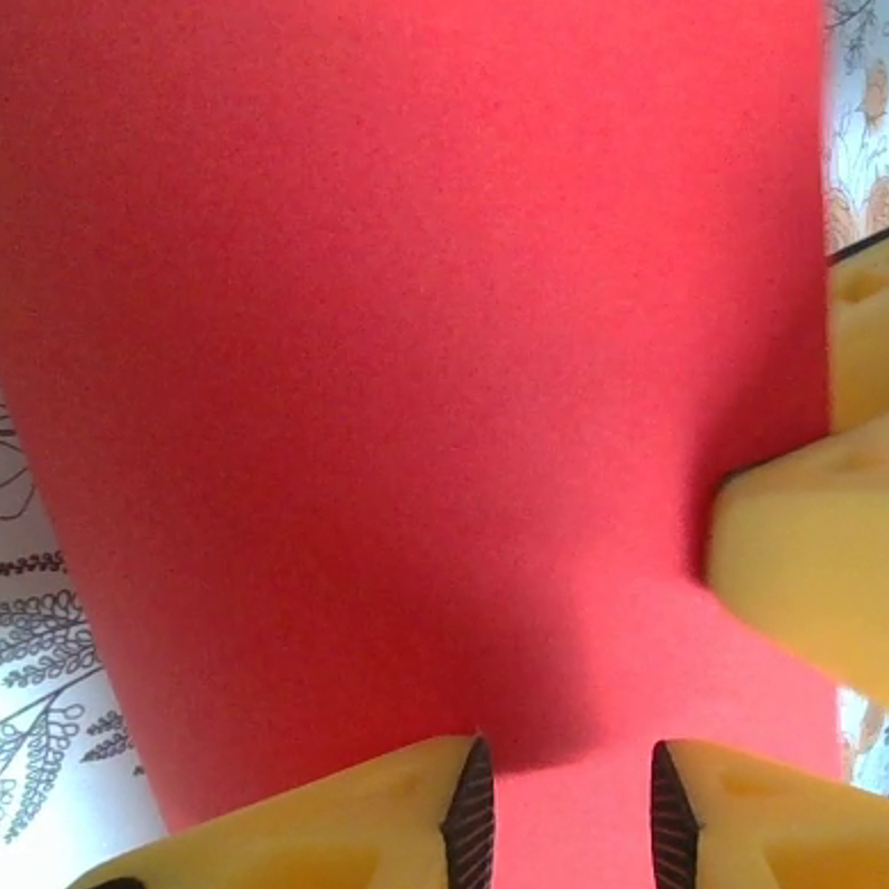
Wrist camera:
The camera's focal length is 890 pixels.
Up-down offset from the TCP line to the red paper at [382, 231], per the wrist camera?
Up: 57 mm.
Could you tell me how far to the left or right the red paper is from the fingers?
Left: 16 mm.
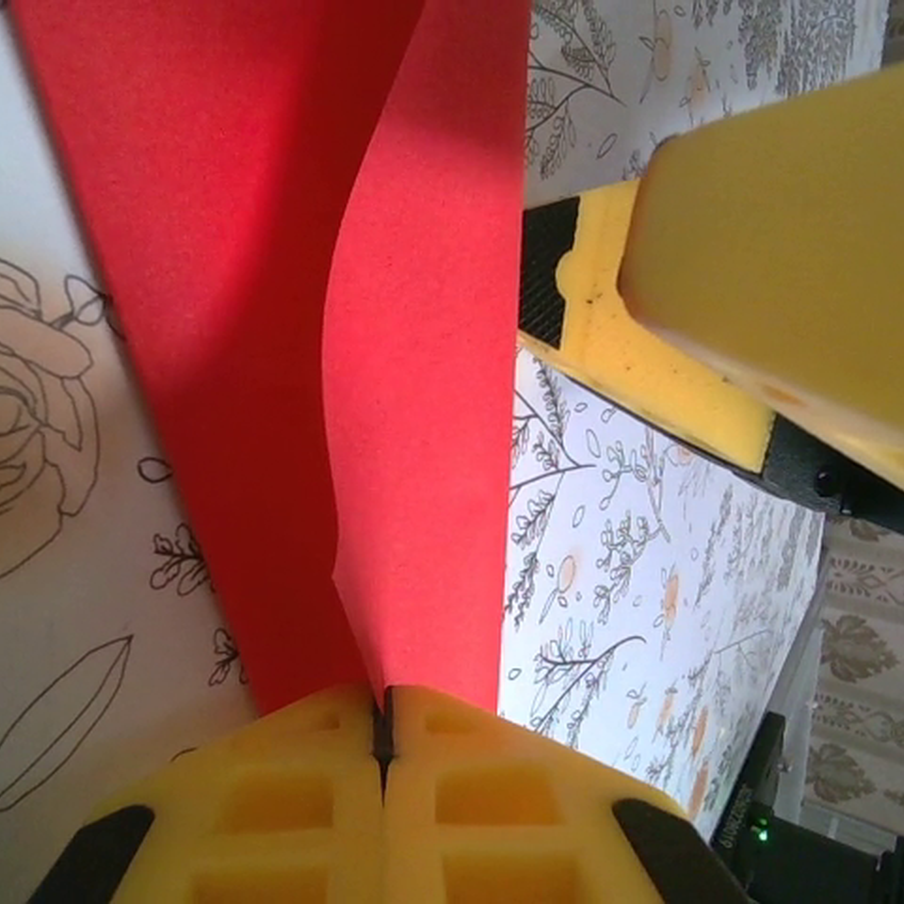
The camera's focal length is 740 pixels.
Up-down offset from the TCP line to the red paper sheet at [217, 123], per the wrist camera?
Up: 70 mm.
Could you tell me how far to the left or right the red paper sheet at [217, 123] is from the fingers?
Left: 17 mm.
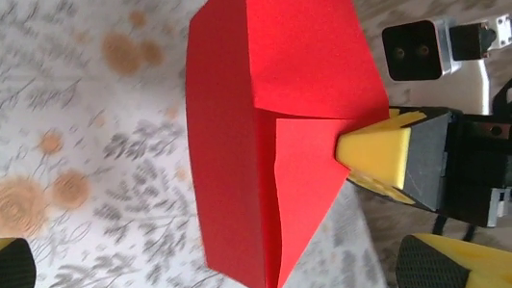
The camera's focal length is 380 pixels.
Could you tell me how far to the left or right the red paper at [282, 77] is from the fingers?
Right: 40 mm.
